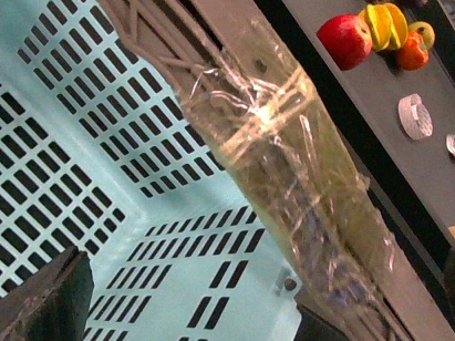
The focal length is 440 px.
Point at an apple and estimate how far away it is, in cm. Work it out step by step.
Position in the image: (344, 34)
Endpoints: (333, 18), (363, 60)
Span in pixels = √((363 − 333)² + (60 − 18)²) = 52 px
Actual span ≈ 9.5 cm
Depth = focal length × actual span ÷ span in pixels = 440 × 9.5 ÷ 52 = 80.4 cm
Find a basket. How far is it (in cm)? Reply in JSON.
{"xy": [27, 137], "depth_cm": 37.2}
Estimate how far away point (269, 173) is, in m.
0.10
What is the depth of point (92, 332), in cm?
31.9
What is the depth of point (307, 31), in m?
0.72
